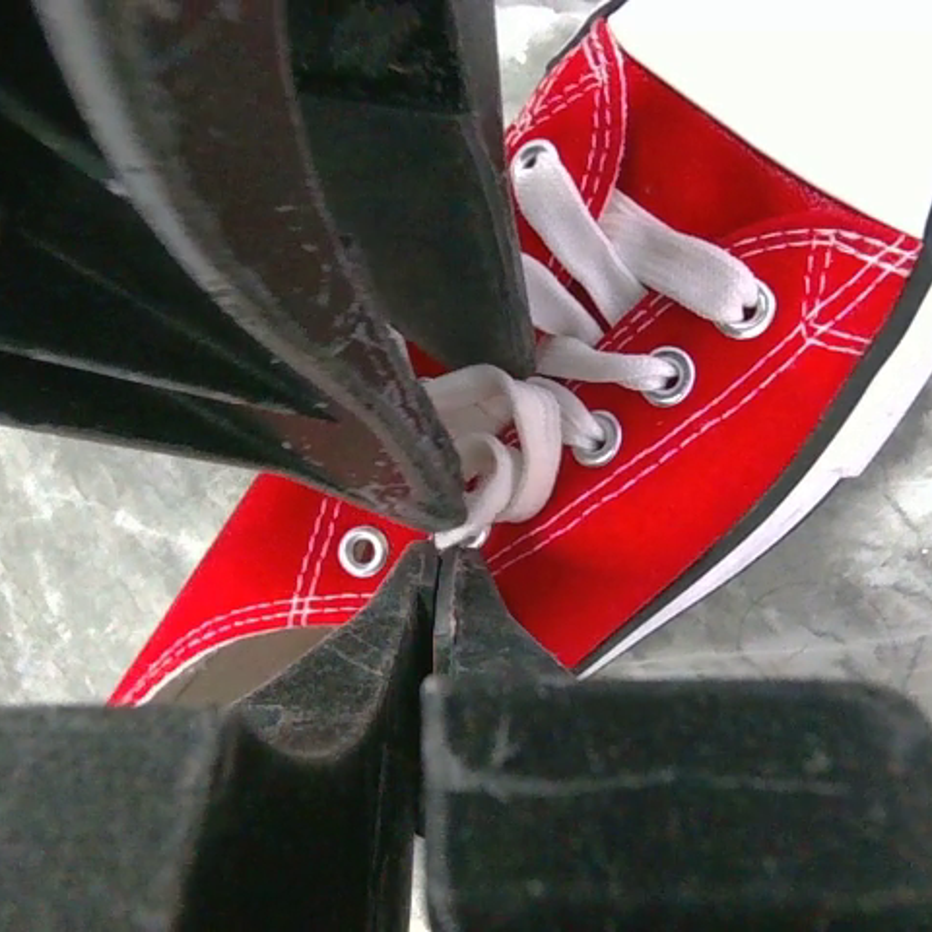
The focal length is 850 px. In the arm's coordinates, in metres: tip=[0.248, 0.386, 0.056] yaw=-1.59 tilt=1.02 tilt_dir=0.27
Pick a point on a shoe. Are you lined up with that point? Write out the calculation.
Shoe: at (769, 150)
Spot straight below the gripper: (540, 561)
Offset right in the image ≈ 0.057 m
Offset up in the image ≈ 0.065 m
Image right, in the arm's axes = (cos(yaw), sin(yaw)) = (cos(-1.59), sin(-1.59)) = (-0.019, -1.000)
Image up, in the arm's axes = (-sin(yaw), cos(yaw)) = (1.000, -0.019)
Move = offset right × image right + offset up × image up = 0.057 × (-0.019, -1.000) + 0.065 × (1.000, -0.019) = (0.064, -0.058) m
Target = tip + move = (0.248, 0.386) + (0.064, -0.058) = (0.312, 0.328) m
Length of the move = √(0.064² + (-0.058)²) = 0.086 m
Lined up (within 0.02 m)? 0.086 ≥ 0.02, so no
